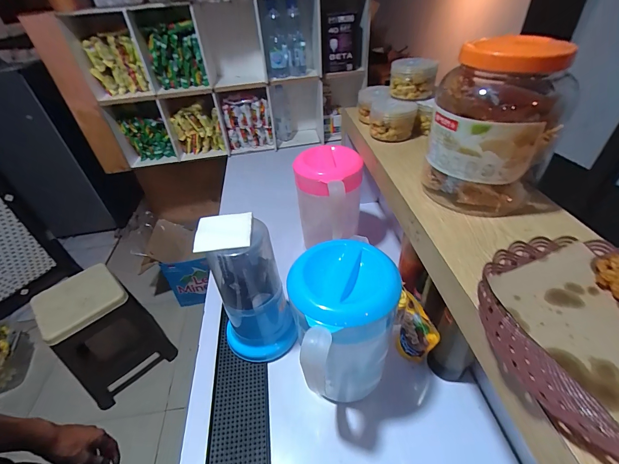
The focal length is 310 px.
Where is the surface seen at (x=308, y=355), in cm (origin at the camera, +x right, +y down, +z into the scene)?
(-0.1, 14.9, 37.0)

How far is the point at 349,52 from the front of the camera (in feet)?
3.79

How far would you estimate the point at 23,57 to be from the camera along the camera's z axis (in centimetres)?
150.5

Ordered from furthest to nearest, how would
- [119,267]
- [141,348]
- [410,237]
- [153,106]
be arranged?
[119,267], [141,348], [153,106], [410,237]

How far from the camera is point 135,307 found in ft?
4.84

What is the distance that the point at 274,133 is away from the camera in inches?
50.57

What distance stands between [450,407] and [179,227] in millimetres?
1536

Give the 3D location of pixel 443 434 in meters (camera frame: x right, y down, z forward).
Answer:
(0.207, 0.314, 0.474)

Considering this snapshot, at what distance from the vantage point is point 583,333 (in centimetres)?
28.2

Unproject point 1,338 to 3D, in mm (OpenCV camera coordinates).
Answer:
(-1374, 477, 1369)

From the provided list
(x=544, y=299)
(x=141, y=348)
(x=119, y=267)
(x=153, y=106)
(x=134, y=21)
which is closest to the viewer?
(x=544, y=299)

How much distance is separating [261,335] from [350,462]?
0.24 m

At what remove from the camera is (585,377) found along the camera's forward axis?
0.25 metres

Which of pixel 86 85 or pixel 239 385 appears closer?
pixel 239 385

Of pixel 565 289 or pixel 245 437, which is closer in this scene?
pixel 565 289

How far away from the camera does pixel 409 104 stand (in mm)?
617

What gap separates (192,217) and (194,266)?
0.32 m

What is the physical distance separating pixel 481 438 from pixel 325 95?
128.6cm

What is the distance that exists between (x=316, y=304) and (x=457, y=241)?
0.20m

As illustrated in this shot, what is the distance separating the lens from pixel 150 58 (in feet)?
3.36

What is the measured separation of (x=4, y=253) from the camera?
1561 millimetres

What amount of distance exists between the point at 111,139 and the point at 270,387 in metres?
1.10
